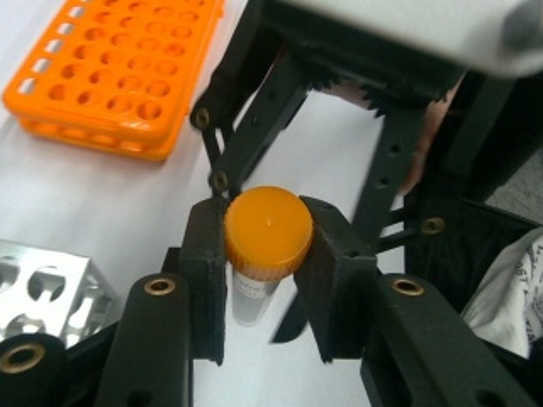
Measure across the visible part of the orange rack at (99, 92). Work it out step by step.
Real size: about 12.7 cm
Edges: (34, 46), (194, 83)
Size in the image = sqrt((194 - 34)^2 + (83 - 46)^2) = 164 px
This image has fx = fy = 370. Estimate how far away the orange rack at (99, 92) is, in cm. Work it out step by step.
Distance from the camera = focal length * real size / size in the image = 370 * 12.7 / 164 = 28.7 cm
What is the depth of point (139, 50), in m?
0.29
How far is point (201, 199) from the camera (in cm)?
28.9
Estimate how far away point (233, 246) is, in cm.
8.9
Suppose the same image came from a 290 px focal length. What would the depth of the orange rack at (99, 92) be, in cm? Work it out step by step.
Distance from the camera = focal length * real size / size in the image = 290 * 12.7 / 164 = 22.5 cm
